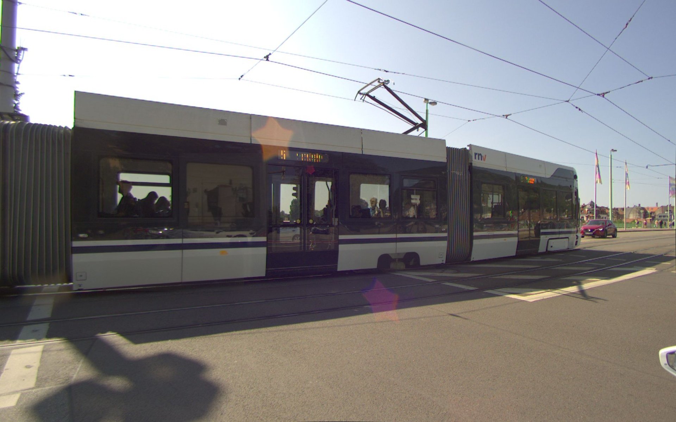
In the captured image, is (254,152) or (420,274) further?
(420,274)

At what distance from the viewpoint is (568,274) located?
8350mm

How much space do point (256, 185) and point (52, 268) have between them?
475 cm

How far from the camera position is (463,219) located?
10.5 meters

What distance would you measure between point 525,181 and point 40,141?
13.6 meters

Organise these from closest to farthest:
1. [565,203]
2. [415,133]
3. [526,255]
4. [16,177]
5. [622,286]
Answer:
[16,177] < [622,286] < [415,133] < [526,255] < [565,203]

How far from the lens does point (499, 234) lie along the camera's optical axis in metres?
11.4

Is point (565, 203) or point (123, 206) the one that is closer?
point (123, 206)

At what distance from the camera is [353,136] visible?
8.63 metres

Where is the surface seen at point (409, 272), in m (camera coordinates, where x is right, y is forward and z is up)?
(1.73, 8.72, -1.43)

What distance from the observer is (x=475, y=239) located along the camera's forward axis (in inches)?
426

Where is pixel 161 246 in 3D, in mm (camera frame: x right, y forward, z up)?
(-3421, 6619, -611)

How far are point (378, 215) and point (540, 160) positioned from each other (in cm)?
829

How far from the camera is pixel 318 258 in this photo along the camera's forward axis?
8127 mm

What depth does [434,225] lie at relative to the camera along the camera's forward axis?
9.71m

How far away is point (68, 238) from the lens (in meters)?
6.13

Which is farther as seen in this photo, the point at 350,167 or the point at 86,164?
the point at 350,167

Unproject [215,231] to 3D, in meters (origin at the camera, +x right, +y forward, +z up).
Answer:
(-2.55, 7.06, -0.36)

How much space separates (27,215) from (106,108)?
2202 millimetres

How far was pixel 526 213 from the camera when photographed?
13787 mm

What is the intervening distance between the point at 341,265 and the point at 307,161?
254cm

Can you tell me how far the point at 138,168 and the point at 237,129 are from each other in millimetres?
2943

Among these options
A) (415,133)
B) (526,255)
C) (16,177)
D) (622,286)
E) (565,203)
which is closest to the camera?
(16,177)
